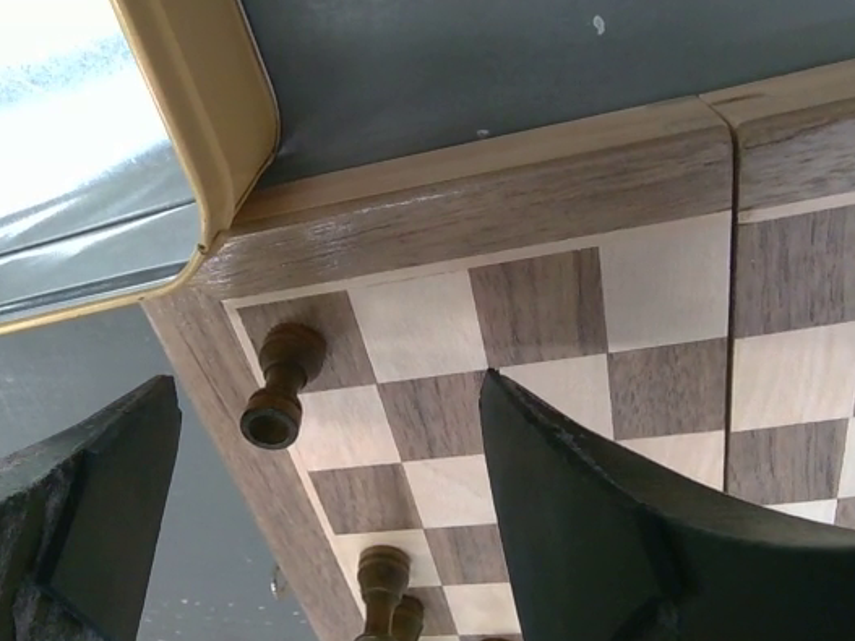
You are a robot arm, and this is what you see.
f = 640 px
Estimate the distance between the fingertips and the brown-and-cream checked wooden board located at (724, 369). Measure in centimeters. Round it. Digits only.
10
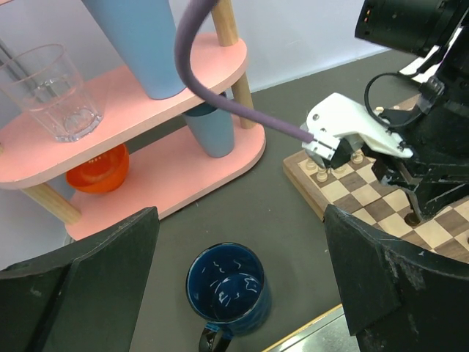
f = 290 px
Estimate the distance between the fingertips and the brown-and-cream checked wooden board located at (354, 190). Measure in centimeters. Round it. Digits only.
31
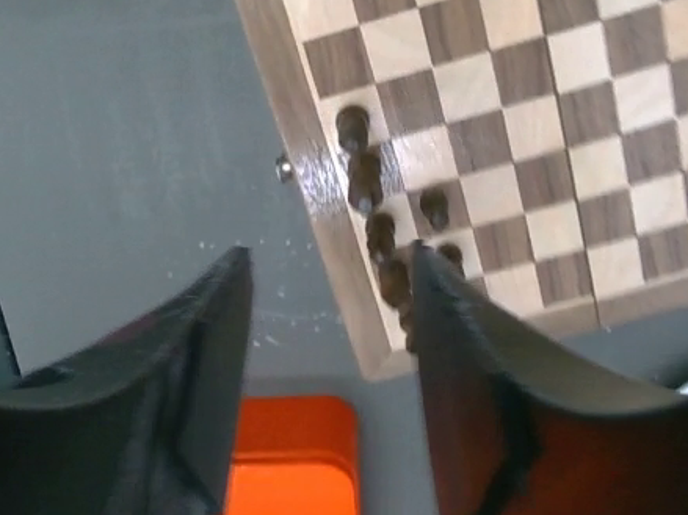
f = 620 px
Estimate the distance between the fingertips and the orange tray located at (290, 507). Measure in centimeters. Round it. Digits only.
36
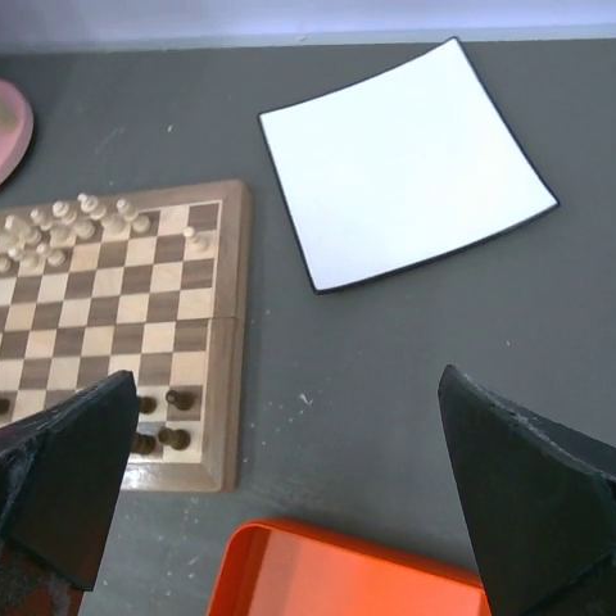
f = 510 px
Estimate the distance between the fingertips and the orange tray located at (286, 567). Measure in centimeters. Round it. Digits only.
29
